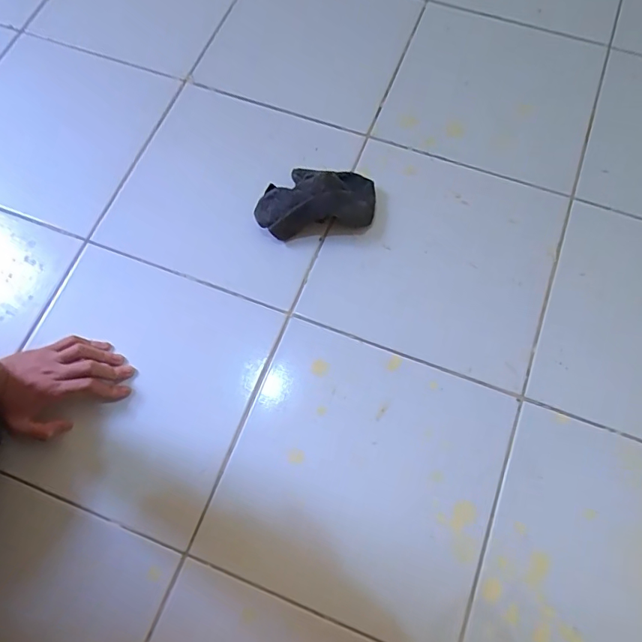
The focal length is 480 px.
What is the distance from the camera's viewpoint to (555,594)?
501mm

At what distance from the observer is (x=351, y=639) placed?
49.1cm

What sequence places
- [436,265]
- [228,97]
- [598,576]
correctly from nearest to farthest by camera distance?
1. [598,576]
2. [436,265]
3. [228,97]

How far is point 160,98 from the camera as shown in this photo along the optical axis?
0.759 meters

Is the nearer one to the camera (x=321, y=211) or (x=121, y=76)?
(x=321, y=211)

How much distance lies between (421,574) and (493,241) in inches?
16.49

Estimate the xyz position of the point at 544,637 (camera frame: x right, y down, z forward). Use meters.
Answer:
(0.226, 0.320, 0.488)

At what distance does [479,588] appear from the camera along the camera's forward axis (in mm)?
503

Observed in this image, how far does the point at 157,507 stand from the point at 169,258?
1.023ft

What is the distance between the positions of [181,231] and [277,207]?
0.147m

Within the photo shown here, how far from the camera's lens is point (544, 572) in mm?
508

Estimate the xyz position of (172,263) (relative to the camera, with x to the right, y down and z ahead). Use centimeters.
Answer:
(-19.7, -7.6, 64.4)

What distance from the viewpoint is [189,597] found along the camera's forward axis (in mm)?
504

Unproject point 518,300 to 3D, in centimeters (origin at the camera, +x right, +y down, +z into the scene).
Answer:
(25.1, -2.6, 61.5)

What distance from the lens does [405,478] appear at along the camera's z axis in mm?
542

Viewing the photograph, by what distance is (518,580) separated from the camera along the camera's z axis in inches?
19.85

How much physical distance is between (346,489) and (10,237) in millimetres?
556

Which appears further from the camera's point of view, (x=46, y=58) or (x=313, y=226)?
(x=46, y=58)

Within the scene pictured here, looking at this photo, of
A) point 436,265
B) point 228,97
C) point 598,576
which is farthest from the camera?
point 228,97

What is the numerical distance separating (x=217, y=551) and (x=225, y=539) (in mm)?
14

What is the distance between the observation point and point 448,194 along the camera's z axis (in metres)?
0.666

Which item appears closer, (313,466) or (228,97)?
(313,466)

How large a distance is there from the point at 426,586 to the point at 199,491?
10.46 inches
